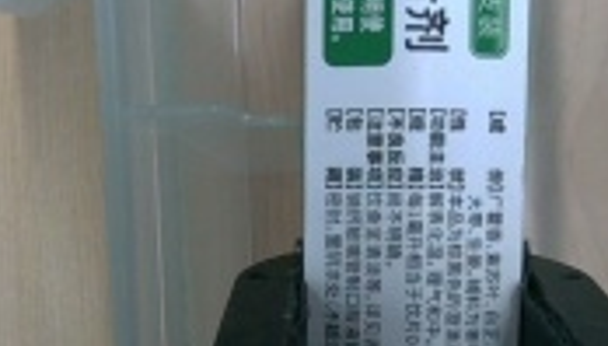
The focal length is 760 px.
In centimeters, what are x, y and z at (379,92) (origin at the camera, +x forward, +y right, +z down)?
(9.2, 0.9, -0.9)

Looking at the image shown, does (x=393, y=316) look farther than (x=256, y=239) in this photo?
No

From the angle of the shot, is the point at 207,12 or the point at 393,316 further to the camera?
the point at 207,12

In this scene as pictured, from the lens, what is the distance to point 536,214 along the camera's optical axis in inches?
7.63

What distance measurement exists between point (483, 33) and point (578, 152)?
4.54 inches

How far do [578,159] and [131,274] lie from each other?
119 millimetres

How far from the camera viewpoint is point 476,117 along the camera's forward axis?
91 millimetres

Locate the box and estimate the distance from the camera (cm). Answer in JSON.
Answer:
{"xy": [421, 110], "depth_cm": 9.2}

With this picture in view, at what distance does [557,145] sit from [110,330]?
125 millimetres

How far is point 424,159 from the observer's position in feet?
0.301

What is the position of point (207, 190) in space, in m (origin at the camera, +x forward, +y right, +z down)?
(0.197, -0.024, 0.005)

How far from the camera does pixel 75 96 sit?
0.199 metres

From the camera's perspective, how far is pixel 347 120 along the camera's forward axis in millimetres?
93

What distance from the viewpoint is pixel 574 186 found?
194mm

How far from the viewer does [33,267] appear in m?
0.197

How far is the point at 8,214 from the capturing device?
0.648 ft

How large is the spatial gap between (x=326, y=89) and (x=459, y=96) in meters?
0.016
